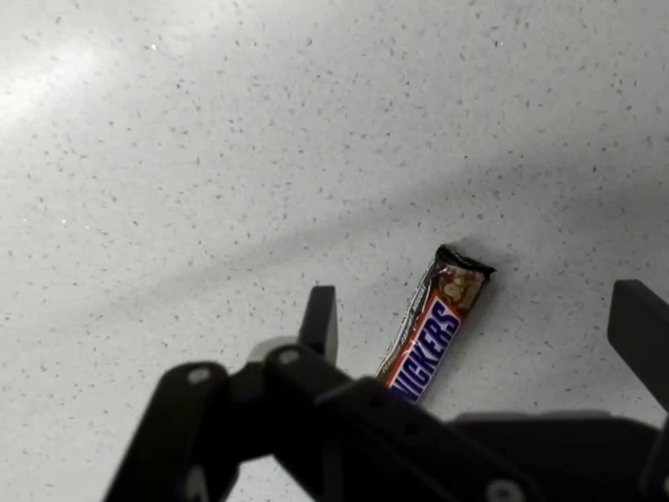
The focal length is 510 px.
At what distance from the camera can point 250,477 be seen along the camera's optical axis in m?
0.348

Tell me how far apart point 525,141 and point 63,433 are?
340 mm

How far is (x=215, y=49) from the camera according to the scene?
0.865 ft

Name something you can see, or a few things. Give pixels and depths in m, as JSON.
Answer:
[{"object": "packet", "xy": [429, 335], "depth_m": 0.277}]

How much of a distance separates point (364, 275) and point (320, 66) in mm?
116

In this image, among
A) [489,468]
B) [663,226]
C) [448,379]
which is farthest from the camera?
[448,379]

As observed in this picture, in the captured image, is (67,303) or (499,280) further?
(67,303)

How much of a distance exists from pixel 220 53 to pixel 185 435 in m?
0.220

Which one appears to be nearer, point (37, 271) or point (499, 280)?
point (499, 280)

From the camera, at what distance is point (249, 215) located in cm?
28.9

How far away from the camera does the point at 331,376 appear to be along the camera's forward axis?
10.5cm

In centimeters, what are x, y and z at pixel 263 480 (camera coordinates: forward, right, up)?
(34.8, -4.7, -15.4)

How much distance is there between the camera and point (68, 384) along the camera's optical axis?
33.8 centimetres

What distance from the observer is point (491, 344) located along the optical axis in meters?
0.299

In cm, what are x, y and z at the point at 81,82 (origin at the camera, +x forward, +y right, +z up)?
(27.6, -13.1, 8.8)

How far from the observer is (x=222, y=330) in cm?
31.4

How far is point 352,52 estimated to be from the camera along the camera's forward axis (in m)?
0.257

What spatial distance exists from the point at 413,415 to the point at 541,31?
0.227 metres
